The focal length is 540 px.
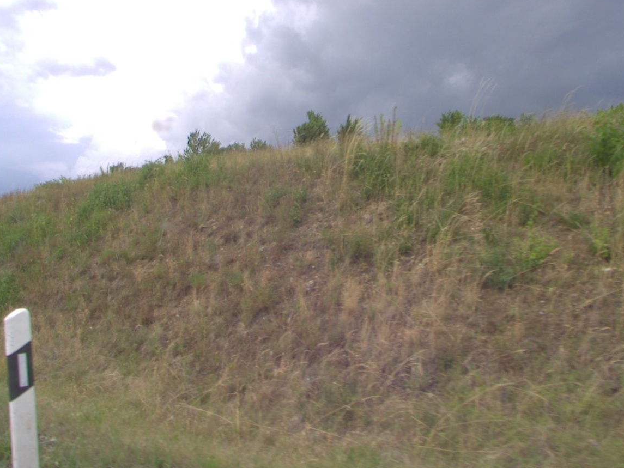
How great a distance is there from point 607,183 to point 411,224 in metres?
2.45

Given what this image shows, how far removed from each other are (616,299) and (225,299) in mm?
4756

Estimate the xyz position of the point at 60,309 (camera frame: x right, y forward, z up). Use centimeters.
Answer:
(-436, 911, -126)

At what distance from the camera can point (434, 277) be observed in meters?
6.44

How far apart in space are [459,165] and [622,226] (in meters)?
2.36

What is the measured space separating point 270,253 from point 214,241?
4.13 feet

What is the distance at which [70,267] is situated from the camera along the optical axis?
1058 cm

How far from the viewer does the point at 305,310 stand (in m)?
6.63

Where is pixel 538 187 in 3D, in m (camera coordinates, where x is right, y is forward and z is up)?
(2.94, 7.09, 0.58)

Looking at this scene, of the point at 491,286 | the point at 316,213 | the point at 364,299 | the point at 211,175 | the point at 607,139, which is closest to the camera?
the point at 491,286

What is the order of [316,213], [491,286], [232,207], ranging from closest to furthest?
[491,286]
[316,213]
[232,207]

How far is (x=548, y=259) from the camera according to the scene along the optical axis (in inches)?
241

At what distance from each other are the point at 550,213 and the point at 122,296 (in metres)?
6.45

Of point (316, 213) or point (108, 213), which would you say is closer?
point (316, 213)

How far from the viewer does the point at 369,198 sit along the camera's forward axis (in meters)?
8.36

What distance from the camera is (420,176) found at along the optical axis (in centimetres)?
818

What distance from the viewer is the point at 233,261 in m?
8.32

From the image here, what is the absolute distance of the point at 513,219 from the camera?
686cm

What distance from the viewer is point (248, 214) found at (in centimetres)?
936

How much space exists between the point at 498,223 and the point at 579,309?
1.75 meters

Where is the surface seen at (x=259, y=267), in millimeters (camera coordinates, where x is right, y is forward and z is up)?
(-788, 7896, -484)

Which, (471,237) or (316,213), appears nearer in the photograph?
(471,237)

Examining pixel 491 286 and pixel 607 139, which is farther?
pixel 607 139
